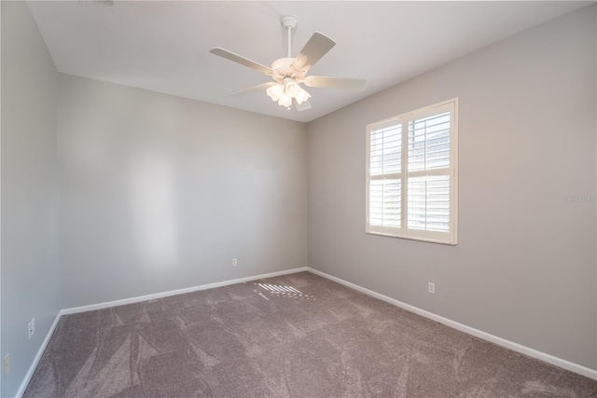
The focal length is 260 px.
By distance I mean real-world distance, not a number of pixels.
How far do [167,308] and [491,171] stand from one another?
3859 millimetres

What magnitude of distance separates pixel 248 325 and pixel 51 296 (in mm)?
2000

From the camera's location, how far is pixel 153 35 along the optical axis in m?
2.30

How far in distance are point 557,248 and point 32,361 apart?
4.20 m

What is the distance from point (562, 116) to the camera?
203 centimetres

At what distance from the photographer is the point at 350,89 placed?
2.08m

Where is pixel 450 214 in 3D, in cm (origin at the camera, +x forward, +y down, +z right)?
(271, 16, 158)

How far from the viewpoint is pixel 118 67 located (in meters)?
2.85

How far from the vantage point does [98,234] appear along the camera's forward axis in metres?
3.18

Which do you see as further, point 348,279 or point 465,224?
point 348,279

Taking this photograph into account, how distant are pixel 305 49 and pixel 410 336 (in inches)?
105

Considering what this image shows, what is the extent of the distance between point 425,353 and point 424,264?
0.99 metres

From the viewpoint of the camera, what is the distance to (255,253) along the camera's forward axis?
14.3 feet

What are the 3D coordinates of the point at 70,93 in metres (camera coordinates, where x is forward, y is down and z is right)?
(3.02, -1.22, -2.64)

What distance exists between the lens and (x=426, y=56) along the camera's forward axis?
2609 millimetres

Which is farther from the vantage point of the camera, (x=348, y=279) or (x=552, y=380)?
(x=348, y=279)

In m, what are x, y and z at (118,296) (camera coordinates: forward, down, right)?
(3.29, 1.24, -2.29)

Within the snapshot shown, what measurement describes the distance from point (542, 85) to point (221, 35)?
8.93ft

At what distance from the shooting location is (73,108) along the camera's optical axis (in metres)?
3.03

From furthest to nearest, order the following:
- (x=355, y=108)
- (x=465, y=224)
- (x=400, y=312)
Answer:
1. (x=355, y=108)
2. (x=400, y=312)
3. (x=465, y=224)

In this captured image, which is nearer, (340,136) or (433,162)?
(433,162)

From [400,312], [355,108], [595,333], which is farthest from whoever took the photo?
[355,108]

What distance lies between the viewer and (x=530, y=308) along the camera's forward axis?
7.22 ft
